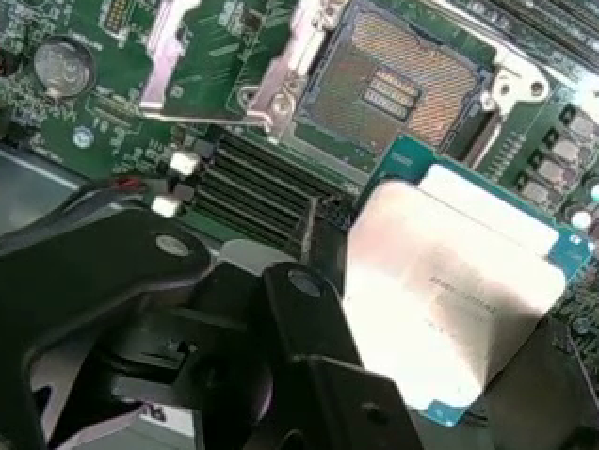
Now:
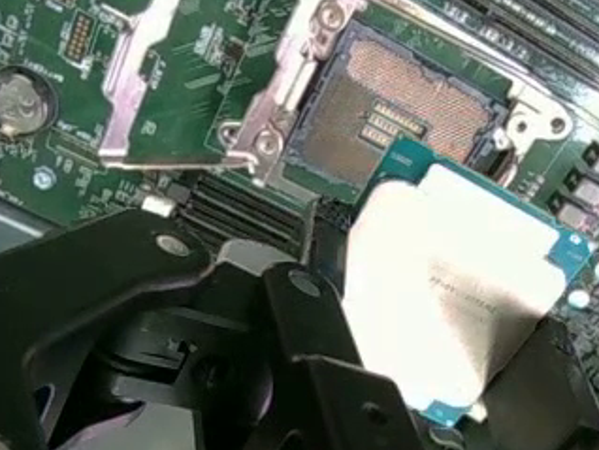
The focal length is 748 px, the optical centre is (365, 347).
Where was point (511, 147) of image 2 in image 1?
[496, 109]
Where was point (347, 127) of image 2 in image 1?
[351, 91]
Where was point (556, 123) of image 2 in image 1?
[535, 86]
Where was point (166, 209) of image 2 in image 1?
[191, 165]
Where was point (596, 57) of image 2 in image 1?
[569, 27]
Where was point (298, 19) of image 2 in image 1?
out of view
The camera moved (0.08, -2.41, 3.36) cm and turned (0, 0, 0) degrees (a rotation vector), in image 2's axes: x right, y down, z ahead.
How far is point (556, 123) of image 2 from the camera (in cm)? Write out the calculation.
In image 1: (535, 86)
Lens distortion: small
With the camera's turn undone = (535, 86) rotated by (0, 0, 0) degrees = (535, 86)
Shift in y = 86 - 123 = -37 px
Pixels from centre = 86 - 347 = -261 px
Depth = (focal length * move down - pixels from centre * move ahead) / shift = (748 * (-2.41) - (-261) * 3.36) / (-37) = (-1802.68 - (-876.96)) / (-37) = -925.72 / (-37) = 25.0 cm
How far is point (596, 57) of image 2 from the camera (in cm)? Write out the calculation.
In image 1: (569, 27)
Lens distortion: small
With the camera's turn undone = (569, 27) rotated by (0, 0, 0) degrees = (569, 27)
Shift in y = 27 - 57 = -30 px
Pixels from centre = 27 - 347 = -320 px
Depth = (focal length * move down - pixels from centre * move ahead) / shift = (748 * (-2.41) - (-320) * 3.36) / (-30) = (-1802.68 - (-1075.2)) / (-30) = -727.48 / (-30) = 24.2 cm
